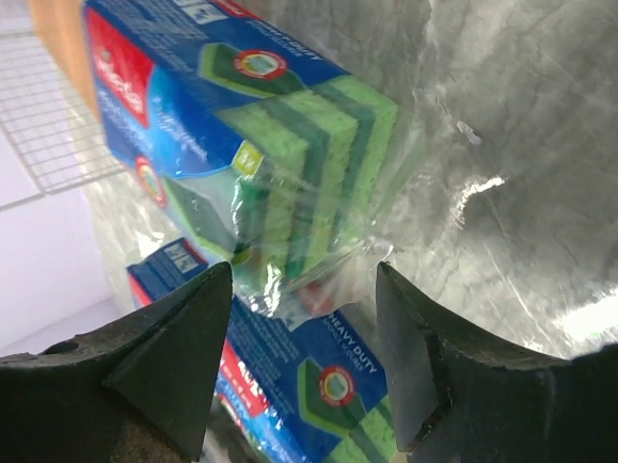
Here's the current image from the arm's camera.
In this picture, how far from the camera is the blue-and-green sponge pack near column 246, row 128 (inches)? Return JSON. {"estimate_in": 4.9}
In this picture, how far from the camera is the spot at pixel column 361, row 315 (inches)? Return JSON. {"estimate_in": 8.7}
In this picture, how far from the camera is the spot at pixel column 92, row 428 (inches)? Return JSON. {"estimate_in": 2.5}
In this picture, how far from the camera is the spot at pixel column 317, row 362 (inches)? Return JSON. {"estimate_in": 8.4}
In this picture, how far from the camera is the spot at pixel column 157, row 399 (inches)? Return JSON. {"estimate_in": 3.3}
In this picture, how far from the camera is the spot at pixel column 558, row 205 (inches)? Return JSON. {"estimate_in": 4.7}
